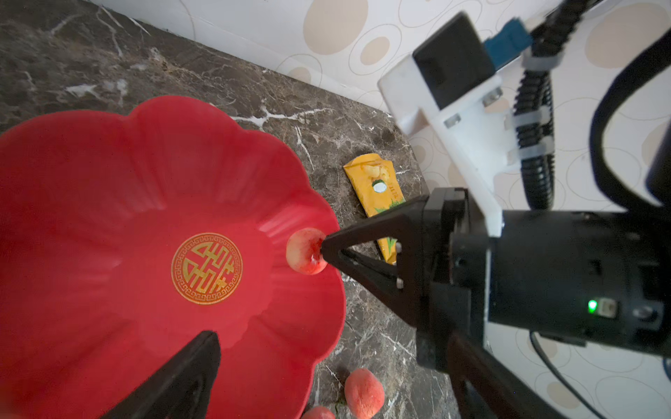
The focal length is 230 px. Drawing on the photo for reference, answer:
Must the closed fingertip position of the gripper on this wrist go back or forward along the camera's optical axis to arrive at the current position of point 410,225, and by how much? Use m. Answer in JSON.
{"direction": "forward", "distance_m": 0.030}

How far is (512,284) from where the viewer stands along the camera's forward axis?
0.104 metres

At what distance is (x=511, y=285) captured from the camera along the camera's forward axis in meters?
0.104

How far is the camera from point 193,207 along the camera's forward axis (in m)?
0.219

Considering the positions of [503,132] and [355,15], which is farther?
[355,15]

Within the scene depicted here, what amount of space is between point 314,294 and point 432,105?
0.195 m

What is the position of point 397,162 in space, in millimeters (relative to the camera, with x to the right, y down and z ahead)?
(162, -107, 577)

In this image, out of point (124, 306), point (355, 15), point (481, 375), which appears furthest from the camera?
point (355, 15)

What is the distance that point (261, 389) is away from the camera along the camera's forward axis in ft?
0.590

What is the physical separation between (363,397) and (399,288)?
0.569 ft

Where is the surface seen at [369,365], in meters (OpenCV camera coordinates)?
(0.050, 0.192, 0.308)

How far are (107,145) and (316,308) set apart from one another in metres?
0.207

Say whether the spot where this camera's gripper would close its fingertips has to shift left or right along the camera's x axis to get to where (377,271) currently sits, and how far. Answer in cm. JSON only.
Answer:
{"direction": "right", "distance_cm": 3.2}

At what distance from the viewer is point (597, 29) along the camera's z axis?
0.482m

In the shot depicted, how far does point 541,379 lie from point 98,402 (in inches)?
34.33

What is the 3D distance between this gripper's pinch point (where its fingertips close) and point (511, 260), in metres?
0.086

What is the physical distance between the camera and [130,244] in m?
0.179

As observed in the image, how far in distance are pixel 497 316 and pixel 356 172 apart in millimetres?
324

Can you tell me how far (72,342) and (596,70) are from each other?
2.801ft

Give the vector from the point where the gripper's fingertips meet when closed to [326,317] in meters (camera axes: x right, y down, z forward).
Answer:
(-0.006, 0.049, 0.135)

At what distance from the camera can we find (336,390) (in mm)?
262

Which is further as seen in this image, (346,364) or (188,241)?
(346,364)

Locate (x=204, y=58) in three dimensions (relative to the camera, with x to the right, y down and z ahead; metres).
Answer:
(-0.155, -0.172, 0.287)

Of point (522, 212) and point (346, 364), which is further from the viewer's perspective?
point (346, 364)

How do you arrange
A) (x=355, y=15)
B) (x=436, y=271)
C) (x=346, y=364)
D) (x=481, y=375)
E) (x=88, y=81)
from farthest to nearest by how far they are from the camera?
(x=355, y=15) > (x=346, y=364) > (x=88, y=81) > (x=436, y=271) > (x=481, y=375)

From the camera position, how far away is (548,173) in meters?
0.115

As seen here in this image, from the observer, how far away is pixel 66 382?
0.121 m
